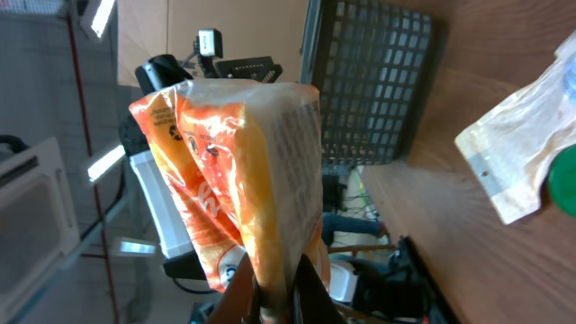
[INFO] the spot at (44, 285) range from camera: 272.6 cm
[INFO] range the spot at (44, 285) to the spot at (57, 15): 245.4 cm
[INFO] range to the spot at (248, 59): 42.3 cm
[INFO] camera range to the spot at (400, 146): 69.7 cm
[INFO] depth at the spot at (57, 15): 247.8 cm
